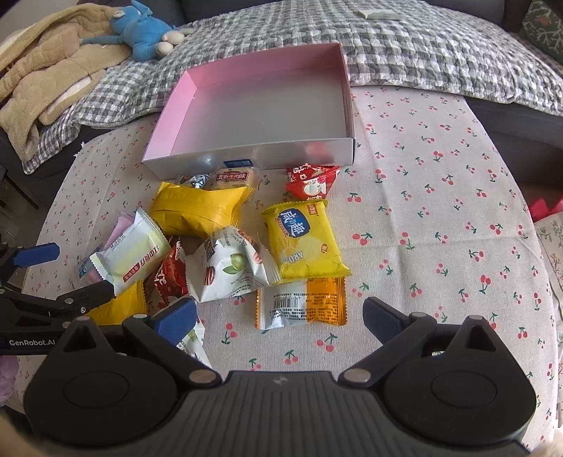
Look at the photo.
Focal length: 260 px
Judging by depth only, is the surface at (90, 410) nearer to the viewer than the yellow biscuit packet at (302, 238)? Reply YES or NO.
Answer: YES
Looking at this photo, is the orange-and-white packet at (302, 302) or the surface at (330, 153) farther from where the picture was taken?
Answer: the surface at (330, 153)
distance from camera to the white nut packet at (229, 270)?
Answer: 18.9 centimeters
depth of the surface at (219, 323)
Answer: 21.9 centimeters
